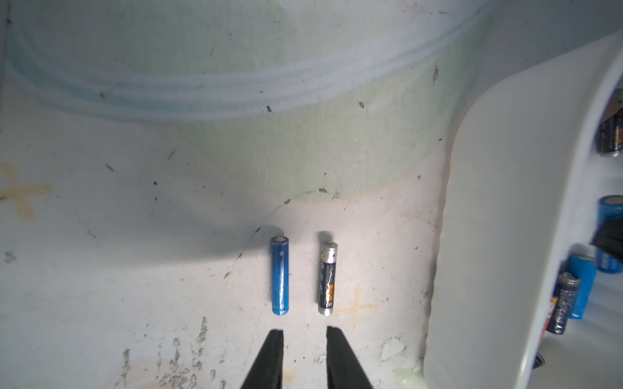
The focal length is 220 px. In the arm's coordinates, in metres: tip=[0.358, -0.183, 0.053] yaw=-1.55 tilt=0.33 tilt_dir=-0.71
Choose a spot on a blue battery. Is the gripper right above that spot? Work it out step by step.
Blue battery: pixel (280, 242)
Spot straight below the gripper: (291, 278)
Offset right in the picture ≈ -0.007 m
Offset up in the picture ≈ 0.025 m
Picture right, in the arm's axes = (cos(yaw), sin(yaw)) = (cos(-1.55), sin(-1.55)) = (0.021, -1.000)
Picture up, in the arm's axes = (-sin(yaw), cos(yaw)) = (1.000, 0.021)
Move = offset right × picture right + offset up × picture up = -0.007 × (0.021, -1.000) + 0.025 × (1.000, 0.021) = (0.025, 0.008) m
Target = tip + move = (0.358, -0.183) + (0.025, 0.008) = (0.383, -0.175) m
Length of the move = √(0.025² + 0.008²) = 0.026 m
Lined up (within 0.02 m)? 0.026 ≥ 0.02, so no
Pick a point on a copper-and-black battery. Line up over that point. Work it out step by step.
Copper-and-black battery: pixel (329, 246)
Spot straight below the gripper: (291, 278)
Offset right in the picture ≈ 0.020 m
Offset up in the picture ≈ 0.021 m
Picture right, in the arm's axes = (cos(yaw), sin(yaw)) = (cos(-1.55), sin(-1.55)) = (0.021, -1.000)
Picture up, in the arm's axes = (-sin(yaw), cos(yaw)) = (1.000, 0.021)
Move = offset right × picture right + offset up × picture up = 0.020 × (0.021, -1.000) + 0.021 × (1.000, 0.021) = (0.021, -0.020) m
Target = tip + move = (0.358, -0.183) + (0.021, -0.020) = (0.379, -0.203) m
Length of the move = √(0.021² + (-0.020)²) = 0.029 m
Lined up already (within 0.02 m)? 0.029 ≥ 0.02, so no
